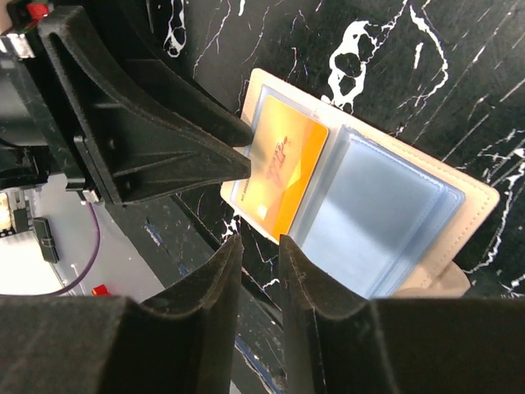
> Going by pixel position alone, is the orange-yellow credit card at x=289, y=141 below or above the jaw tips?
above
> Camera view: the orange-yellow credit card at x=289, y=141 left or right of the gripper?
right
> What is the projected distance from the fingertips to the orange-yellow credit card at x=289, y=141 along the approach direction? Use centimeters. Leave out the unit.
7.7
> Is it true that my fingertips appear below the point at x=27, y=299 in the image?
no
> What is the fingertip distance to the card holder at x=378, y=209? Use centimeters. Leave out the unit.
6.8
